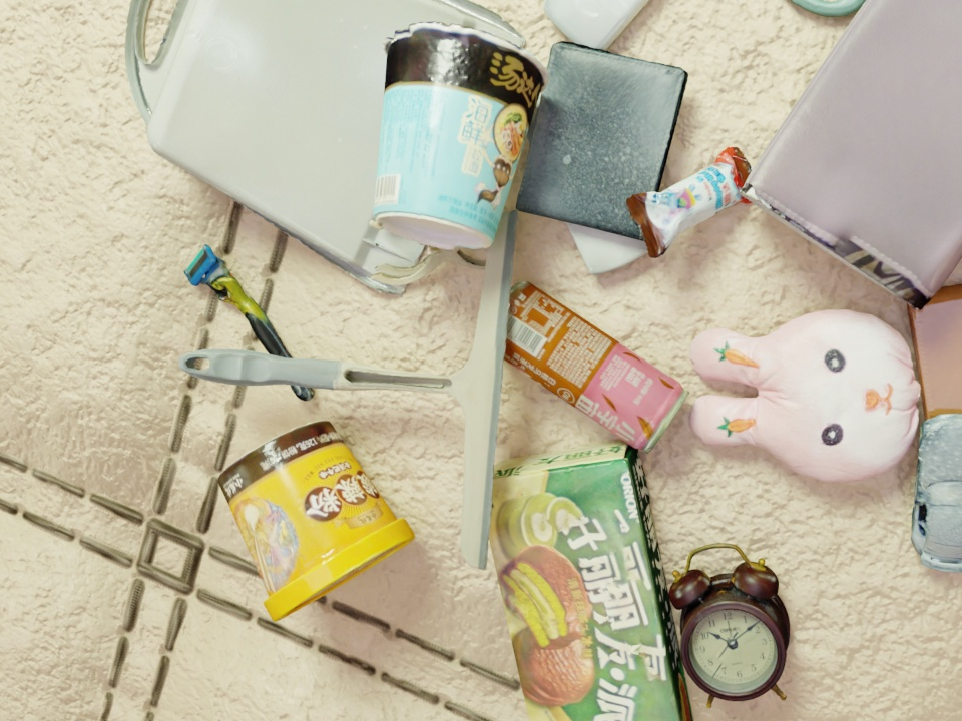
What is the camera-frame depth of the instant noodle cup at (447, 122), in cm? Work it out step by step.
Edge pixels: (454, 25), (454, 249)
True size across the view ~ 14.6 cm
Size in the image = 249 - 25 = 224 px
Focal length ~ 920 px
Depth = focal length * true size / size in the image = 920 * 14.6 / 224 = 60.0 cm
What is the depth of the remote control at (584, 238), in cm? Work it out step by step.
Edge pixels: (541, 105), (640, 259)
True size across the view ~ 13.1 cm
Size in the image = sqrt((640 - 541)**2 + (259 - 105)**2) = 183 px
Depth = focal length * true size / size in the image = 920 * 13.1 / 183 = 65.9 cm
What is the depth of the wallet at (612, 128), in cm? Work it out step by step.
Edge pixels: (621, 55), (580, 226)
True size across the view ~ 12.1 cm
Size in the image = sqrt((621 - 580)**2 + (226 - 55)**2) = 176 px
Depth = focal length * true size / size in the image = 920 * 12.1 / 176 = 63.2 cm
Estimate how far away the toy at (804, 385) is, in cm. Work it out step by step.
Edge pixels: (695, 399), (921, 398)
True size across the view ~ 15.8 cm
Size in the image = sqrt((921 - 695)**2 + (399 - 398)**2) = 226 px
Depth = focal length * true size / size in the image = 920 * 15.8 / 226 = 64.3 cm
